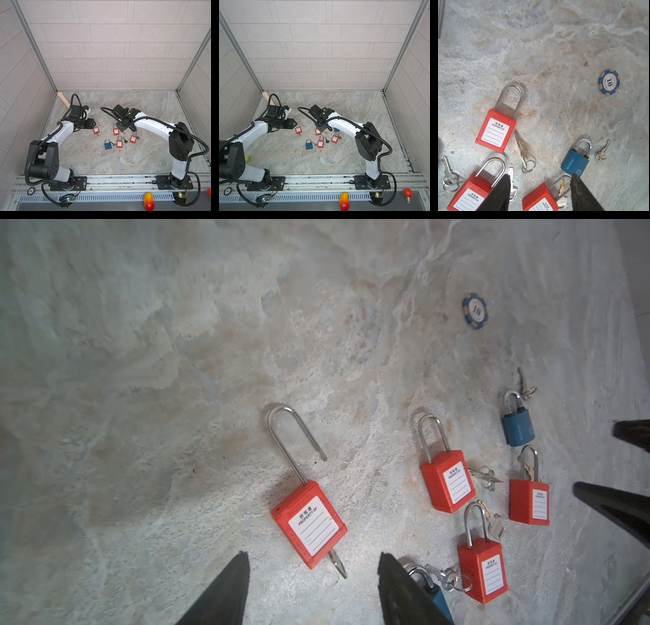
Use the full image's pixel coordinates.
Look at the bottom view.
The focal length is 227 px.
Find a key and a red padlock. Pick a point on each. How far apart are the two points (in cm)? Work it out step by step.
Key: at (337, 564), depth ~ 17.1 cm
Red padlock: at (309, 528), depth ~ 16.3 cm
Offset across the image ~ 3.6 cm
Depth offset = 17.1 - 16.3 = 0.8 cm
Total distance = sqrt(offset across the image**2 + depth offset**2) = sqrt(3.6**2 + 0.8**2) = 3.7 cm
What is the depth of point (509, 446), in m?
0.28
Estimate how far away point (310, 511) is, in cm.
16.5
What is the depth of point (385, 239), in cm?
23.3
